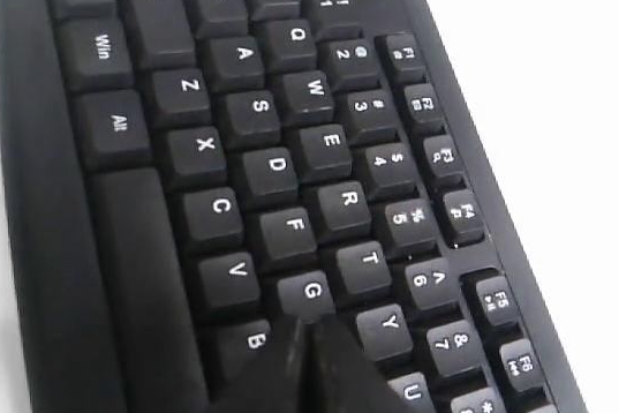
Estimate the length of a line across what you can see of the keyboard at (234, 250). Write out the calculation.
Actual size ≈ 15.0 cm
Edge pixels: (12, 250), (522, 250)
Size in the image = 522 - 12 = 510 px
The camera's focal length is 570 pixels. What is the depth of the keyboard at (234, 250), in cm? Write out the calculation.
Distance from the camera = focal length * actual size / size in the image = 570 * 15.0 / 510 = 16.8 cm
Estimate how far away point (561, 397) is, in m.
0.168
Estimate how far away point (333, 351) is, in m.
0.097
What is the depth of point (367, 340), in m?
0.155
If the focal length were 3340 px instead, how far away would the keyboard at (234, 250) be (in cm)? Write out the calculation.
Distance from the camera = focal length * actual size / size in the image = 3340 * 15.0 / 510 = 98.2 cm
